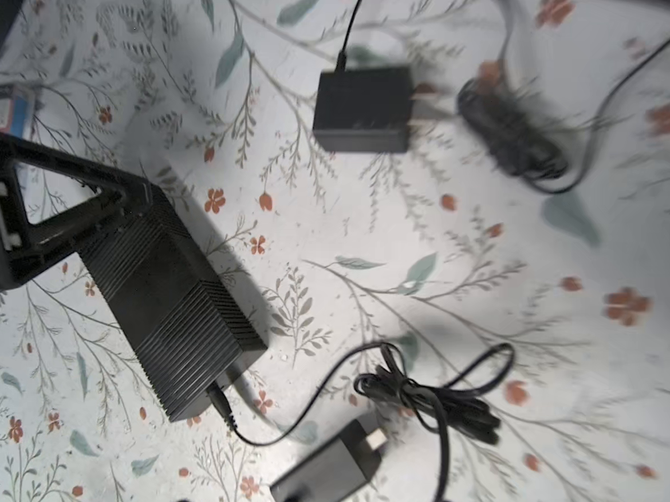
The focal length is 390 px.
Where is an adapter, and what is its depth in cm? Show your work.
Location: (362, 102)
Edge pixels: (315, 109), (411, 109)
Size in pixels = 411 − 315 = 96 px
Real size ≈ 5.1 cm
Distance from the camera = focal length × real size / size in pixels = 390 × 5.1 / 96 = 20.7 cm
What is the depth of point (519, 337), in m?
0.191
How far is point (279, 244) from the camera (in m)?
0.243
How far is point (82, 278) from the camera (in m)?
0.303
